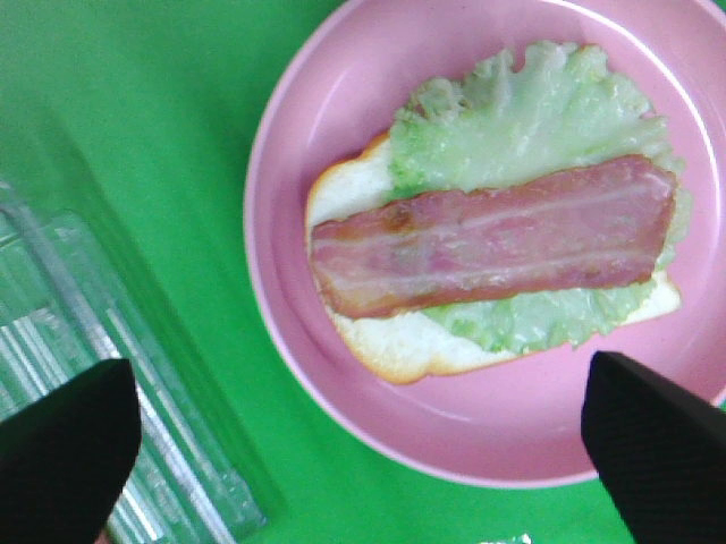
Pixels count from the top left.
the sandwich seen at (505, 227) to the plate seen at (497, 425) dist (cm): 9.2
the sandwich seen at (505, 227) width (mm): 143
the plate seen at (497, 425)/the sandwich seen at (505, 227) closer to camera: sandwich
